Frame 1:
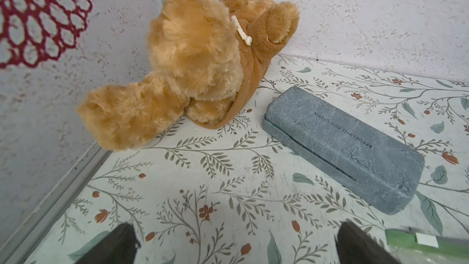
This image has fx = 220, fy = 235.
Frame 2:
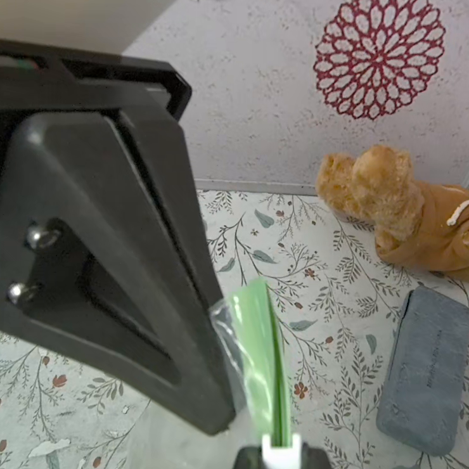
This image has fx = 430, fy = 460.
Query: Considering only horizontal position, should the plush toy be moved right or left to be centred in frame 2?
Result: Left.
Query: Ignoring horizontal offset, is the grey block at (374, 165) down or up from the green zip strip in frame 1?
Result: Up.
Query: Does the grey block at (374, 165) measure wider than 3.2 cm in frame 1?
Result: Yes.
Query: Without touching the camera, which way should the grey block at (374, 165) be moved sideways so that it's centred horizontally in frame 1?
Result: Left.
